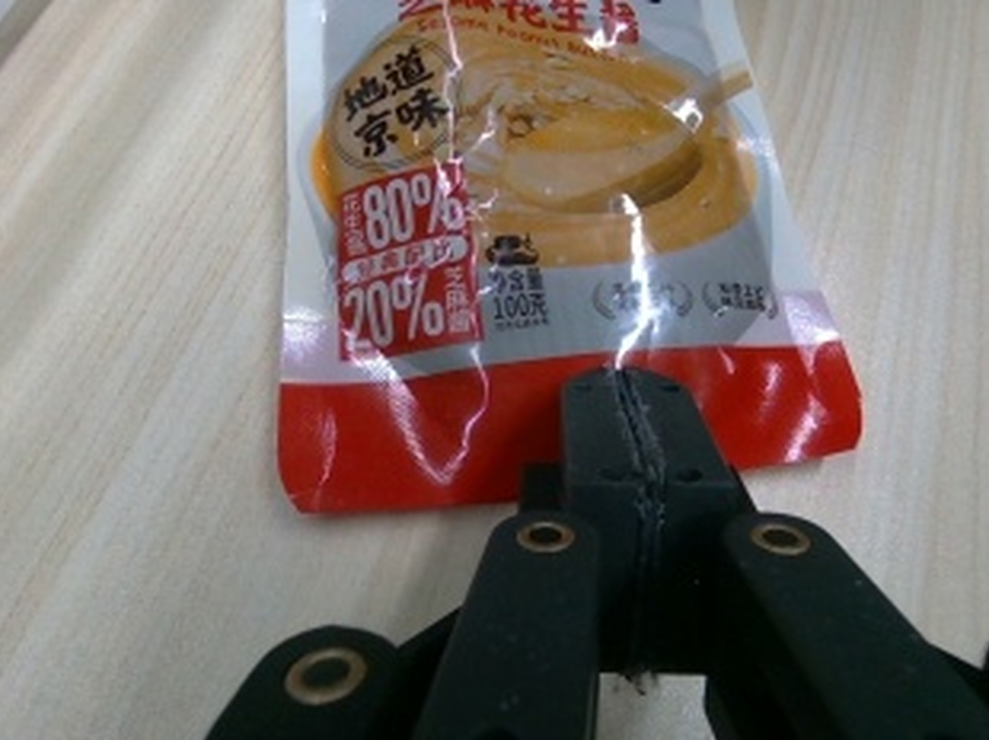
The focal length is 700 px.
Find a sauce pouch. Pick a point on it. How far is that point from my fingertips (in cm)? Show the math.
Where the fingertips would meet: at (617, 429), depth ≈ 11.4 cm
Sauce pouch: at (553, 224), depth ≈ 11.0 cm
Ahead = object depth - fingertip depth = 11.0 - 11.4 = -0.4 cm
Right of the fingertips ≈ -1.0 cm
Down from the fingertips ≈ -3.3 cm
Distance = sqrt(ahead^2 + right^2 + down^2) = sqrt((-0.4)^2 + (-1.0)^2 + (-3.3)^2) = 3.5 cm
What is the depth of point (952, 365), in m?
0.130
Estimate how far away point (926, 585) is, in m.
0.114
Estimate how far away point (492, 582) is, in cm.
6.3
